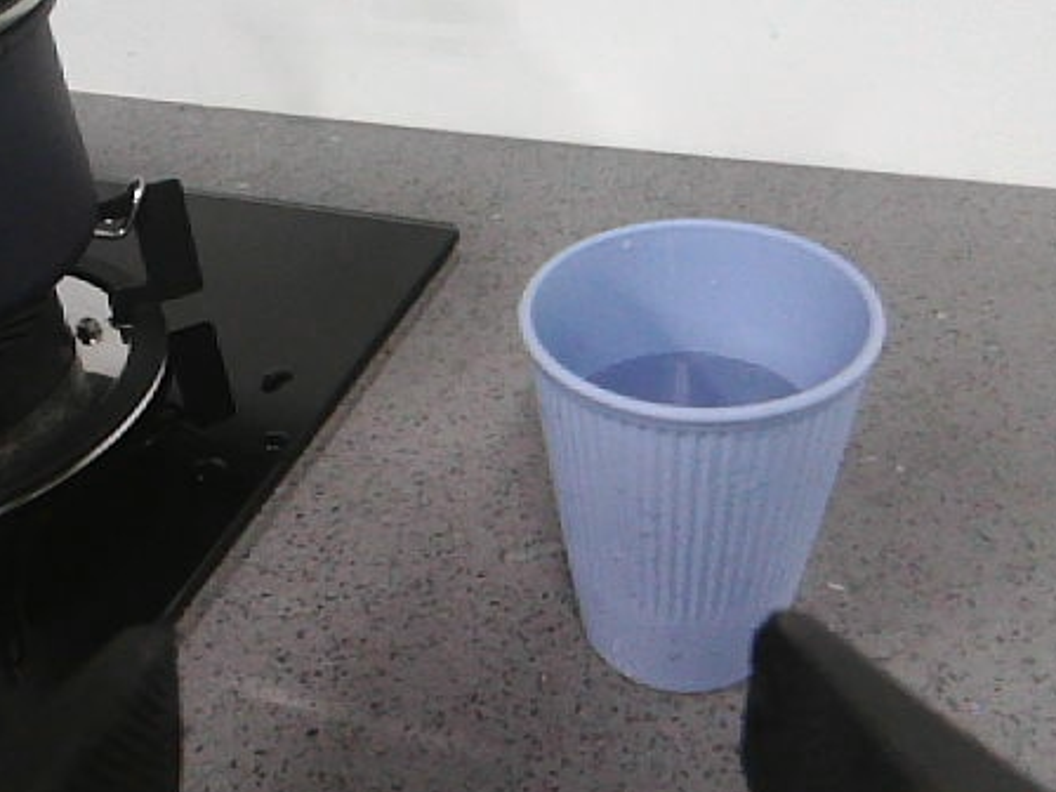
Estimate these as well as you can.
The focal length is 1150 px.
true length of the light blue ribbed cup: 0.119 meters
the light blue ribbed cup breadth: 0.075 meters
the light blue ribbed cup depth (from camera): 0.244 meters
